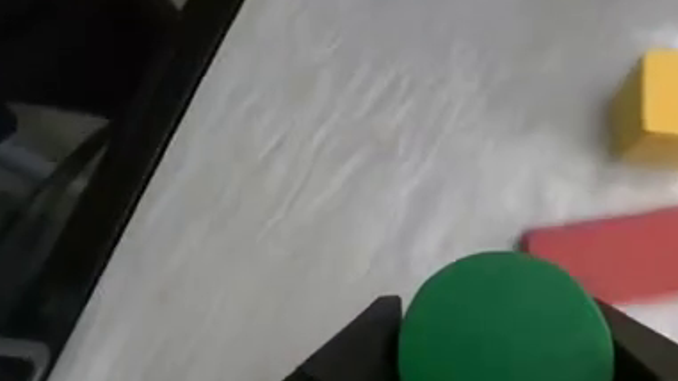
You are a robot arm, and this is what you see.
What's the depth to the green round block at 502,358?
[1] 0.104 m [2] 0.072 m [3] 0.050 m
2
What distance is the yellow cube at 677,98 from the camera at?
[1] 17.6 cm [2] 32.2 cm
1
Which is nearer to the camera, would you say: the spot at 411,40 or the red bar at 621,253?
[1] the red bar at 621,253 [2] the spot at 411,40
1
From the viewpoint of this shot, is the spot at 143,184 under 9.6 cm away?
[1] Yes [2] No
2
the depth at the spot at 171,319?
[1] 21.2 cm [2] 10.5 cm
1
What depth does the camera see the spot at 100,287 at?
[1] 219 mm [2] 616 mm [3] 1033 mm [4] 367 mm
1
